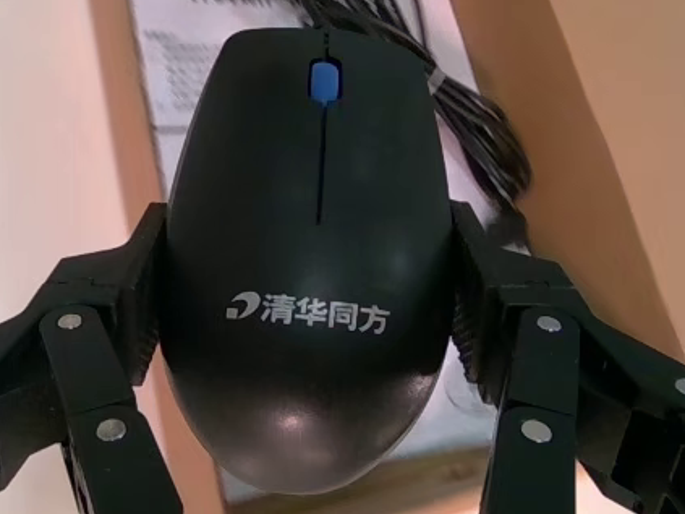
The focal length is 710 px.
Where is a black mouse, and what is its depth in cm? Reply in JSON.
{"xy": [306, 276], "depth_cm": 12.3}
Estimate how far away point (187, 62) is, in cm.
25.0
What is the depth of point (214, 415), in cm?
12.9
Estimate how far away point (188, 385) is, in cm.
13.2
